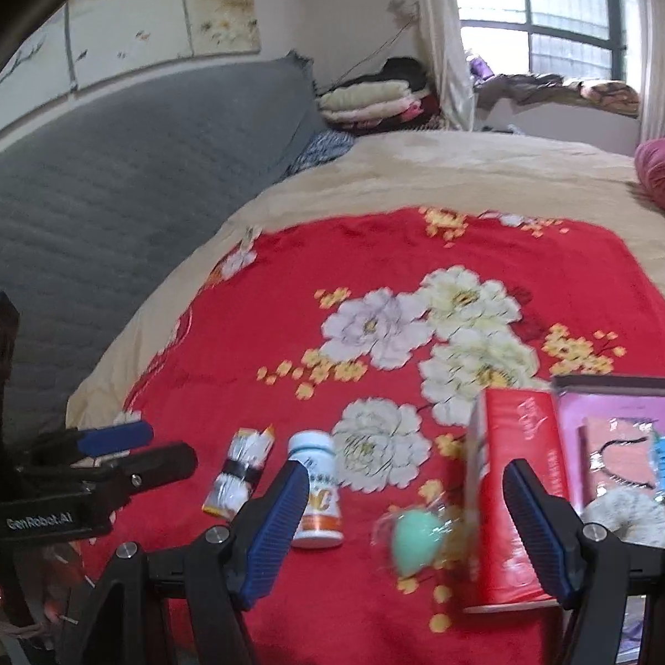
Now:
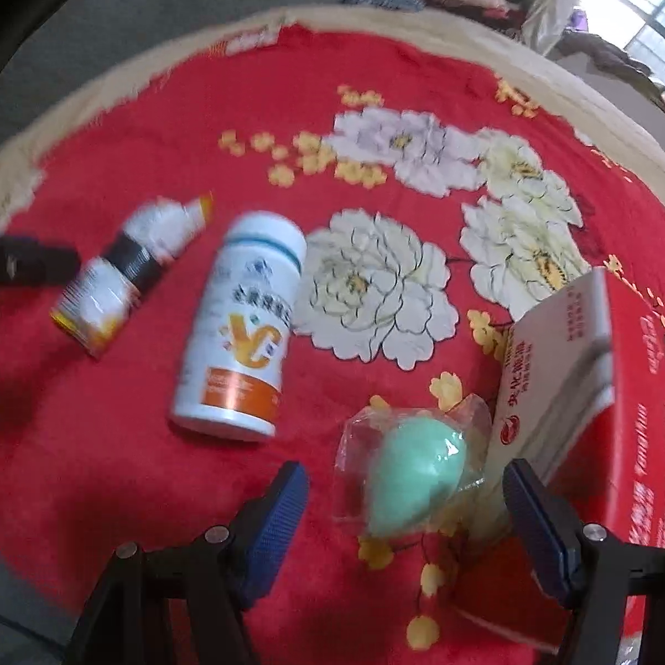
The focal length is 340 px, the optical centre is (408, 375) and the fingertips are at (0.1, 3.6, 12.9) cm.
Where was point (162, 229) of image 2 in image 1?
[252, 451]
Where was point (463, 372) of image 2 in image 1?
[439, 476]
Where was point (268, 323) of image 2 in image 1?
[323, 488]
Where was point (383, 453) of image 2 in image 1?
[399, 532]
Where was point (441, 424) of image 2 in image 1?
[430, 510]
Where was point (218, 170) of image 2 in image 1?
[264, 397]
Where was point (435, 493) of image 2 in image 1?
[434, 547]
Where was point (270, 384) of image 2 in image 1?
[333, 515]
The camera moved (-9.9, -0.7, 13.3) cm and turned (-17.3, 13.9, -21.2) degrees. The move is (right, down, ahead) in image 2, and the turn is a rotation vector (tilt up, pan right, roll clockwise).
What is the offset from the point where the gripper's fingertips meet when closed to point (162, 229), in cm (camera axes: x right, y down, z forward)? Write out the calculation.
Same point in image 1: (252, 451)
Lens distortion: too large to triangulate
Depth by eye ~ 14.4 cm
Right of the camera ~ -14.2 cm
Down from the camera ~ -8.4 cm
From the fingertips = (right, down, depth) - fingertips = (-14.2, -8.4, 14.4) - (0.1, 3.6, 12.9) = (-14.3, -12.0, 1.5) cm
Between the fingers? no
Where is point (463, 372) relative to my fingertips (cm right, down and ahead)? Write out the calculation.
Same point in image 1: (439, 476)
Lens distortion: small
With the camera's turn undone = (439, 476) rotated by (17.3, -13.9, 21.2) degrees = (339, 362)
Shift in x = 339 - 463 = -124 px
Pixels from centre = 339 - 408 = -69 px
Depth = (focal length * move right - pixels from centre * move ahead) / shift = (340 * (-9.9) - (-69) * 13.3) / (-124) = (-3366 - (-917.7)) / (-124) = -2448.3 / (-124) = 19.7 cm
Right of the camera = (x - centre x) * depth / focal length = (463 - 408) * 19.7 / 340 = 3.2 cm
Down from the camera = (y - centre y) * depth / focal length = (372 - 375) * 19.7 / 340 = -0.2 cm
From the fingertips = (right, down, depth) - fingertips = (3.2, -0.2, 19.7) - (0.1, 3.6, 12.9) = (3.1, -3.8, 6.8) cm
Between the fingers? no
